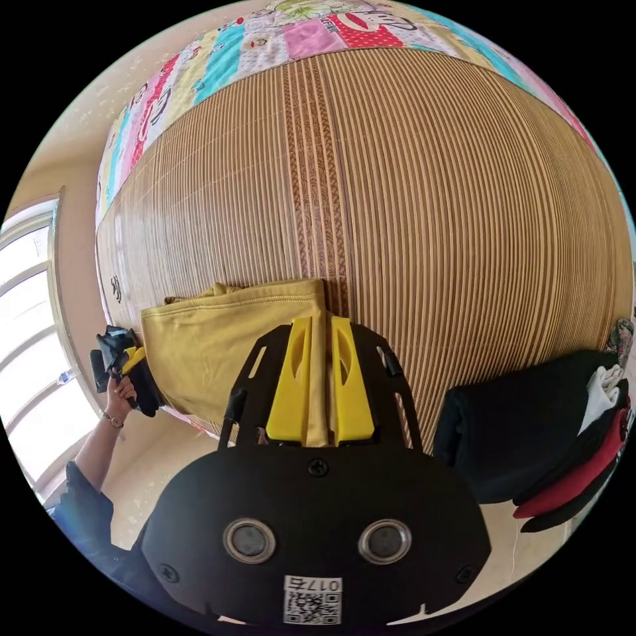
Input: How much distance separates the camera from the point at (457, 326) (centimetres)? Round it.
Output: Roughly 20 centimetres from the viewpoint.
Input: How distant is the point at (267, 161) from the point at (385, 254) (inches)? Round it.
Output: I'd say 8 inches.
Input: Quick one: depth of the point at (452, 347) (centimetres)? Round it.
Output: Depth: 21 centimetres.
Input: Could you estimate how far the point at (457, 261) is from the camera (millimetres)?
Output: I'd estimate 175 millimetres.
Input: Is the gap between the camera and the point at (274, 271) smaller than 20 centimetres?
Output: no
